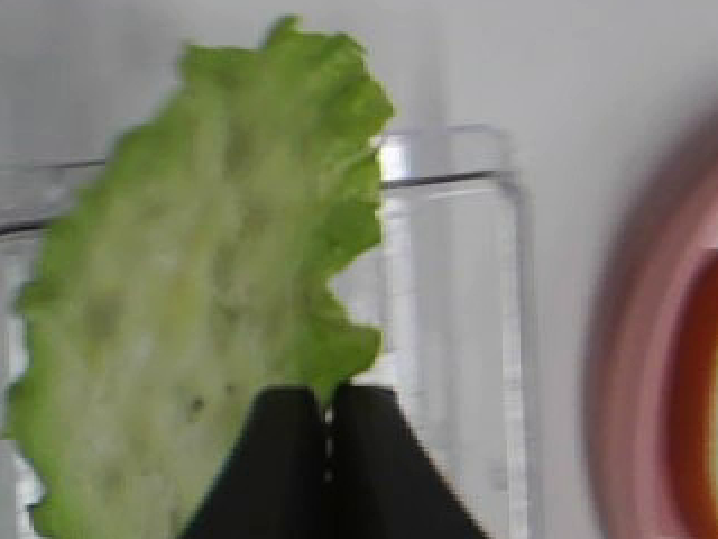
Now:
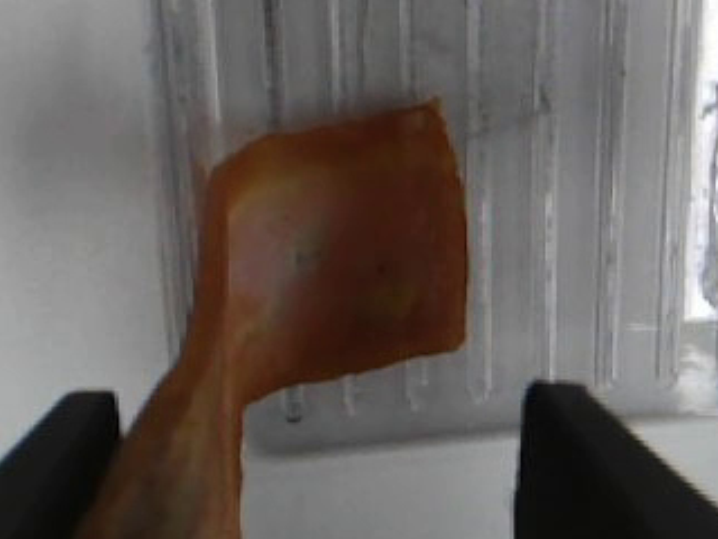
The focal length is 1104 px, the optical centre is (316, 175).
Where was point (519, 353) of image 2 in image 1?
out of view
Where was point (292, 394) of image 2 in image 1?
out of view
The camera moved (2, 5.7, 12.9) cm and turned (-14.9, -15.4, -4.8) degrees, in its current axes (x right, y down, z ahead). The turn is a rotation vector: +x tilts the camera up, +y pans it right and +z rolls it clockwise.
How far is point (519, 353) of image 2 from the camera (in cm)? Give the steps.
Match in image 1: out of view, so can't triangulate
Estimated depth ≈ 19.3 cm
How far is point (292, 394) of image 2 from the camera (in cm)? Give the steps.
Match in image 1: out of view, so can't triangulate
Estimated depth ≈ 19.0 cm
